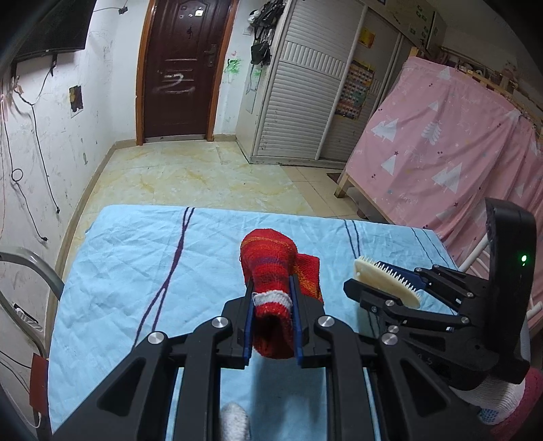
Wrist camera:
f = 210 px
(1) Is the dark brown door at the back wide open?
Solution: No, the dark brown door is closed.
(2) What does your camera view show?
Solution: A room with a table covered in light blue cloth, a red knitted item and a brush held near black grippers, a pink cloth on the right, and a brown door at the back.
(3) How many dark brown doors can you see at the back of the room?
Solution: One
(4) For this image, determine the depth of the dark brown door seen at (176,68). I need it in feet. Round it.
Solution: 5 feet
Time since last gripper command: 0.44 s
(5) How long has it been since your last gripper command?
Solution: 0.44 s
